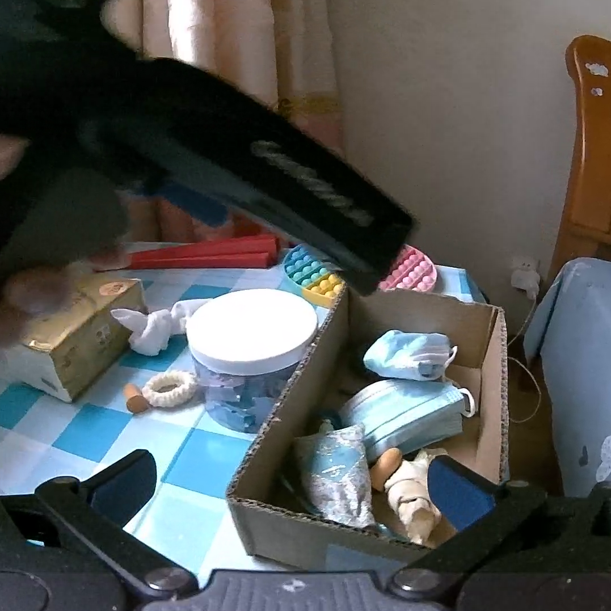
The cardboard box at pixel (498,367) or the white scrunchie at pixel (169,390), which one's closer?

cardboard box

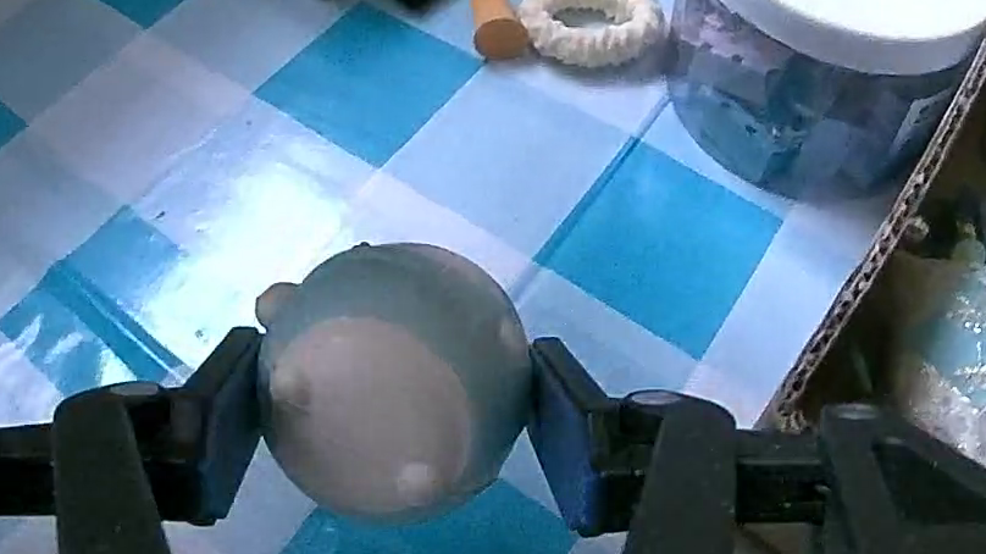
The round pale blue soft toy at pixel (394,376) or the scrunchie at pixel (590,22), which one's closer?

round pale blue soft toy

